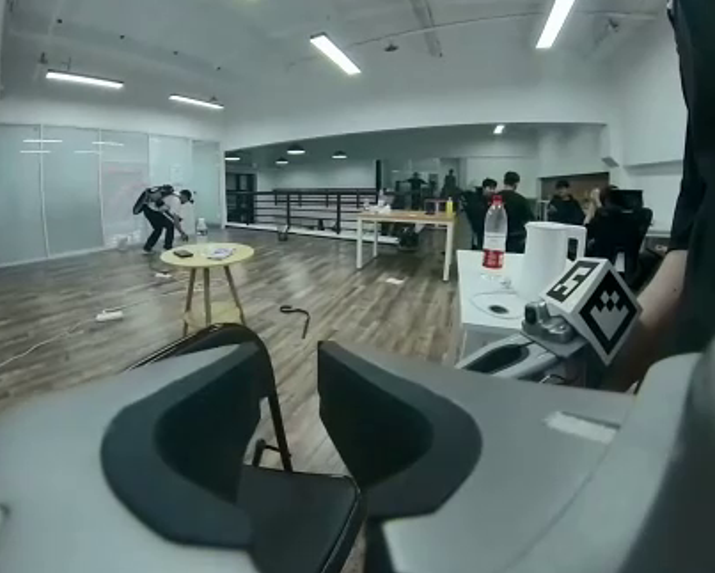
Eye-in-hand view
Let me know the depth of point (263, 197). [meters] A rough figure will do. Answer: Close to 5.29 meters.
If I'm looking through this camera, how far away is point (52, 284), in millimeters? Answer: That's 1923 millimeters.
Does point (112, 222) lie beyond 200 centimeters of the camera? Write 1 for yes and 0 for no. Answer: 1
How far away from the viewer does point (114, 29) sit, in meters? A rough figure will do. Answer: I'd estimate 1.52 meters.
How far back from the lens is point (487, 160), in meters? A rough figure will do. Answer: Approximately 4.39 meters.
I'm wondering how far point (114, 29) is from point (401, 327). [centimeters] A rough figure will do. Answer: 517 centimeters or so.
